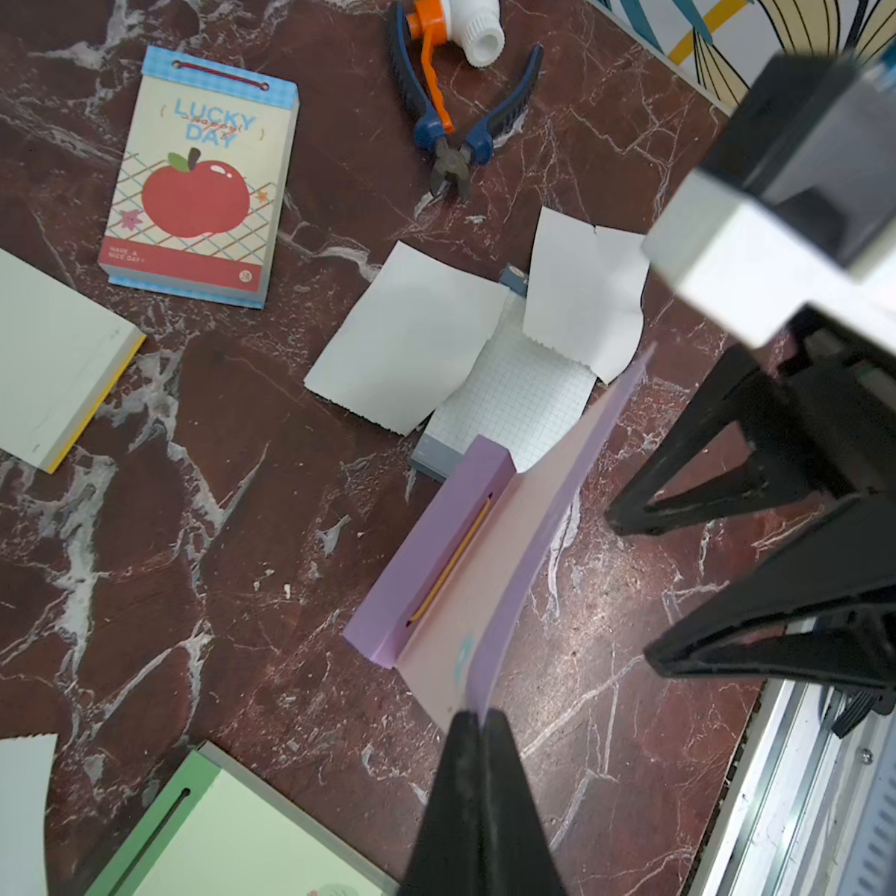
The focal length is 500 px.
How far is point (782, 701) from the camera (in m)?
0.357
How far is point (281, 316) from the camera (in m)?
0.330
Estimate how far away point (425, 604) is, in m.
0.195
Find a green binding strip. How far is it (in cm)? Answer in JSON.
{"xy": [197, 773], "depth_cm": 26.3}
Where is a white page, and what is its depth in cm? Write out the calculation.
Pixel: (401, 352)
Endpoints: (364, 416), (450, 267)
Size in pixels = √((450 − 364)² + (416 − 267)²) = 172 px
Physical size ≈ 11.8 cm
Distance from the camera = focal length × physical size / size in pixels = 500 × 11.8 / 172 = 34.3 cm
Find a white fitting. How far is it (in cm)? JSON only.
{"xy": [466, 35], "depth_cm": 36.4}
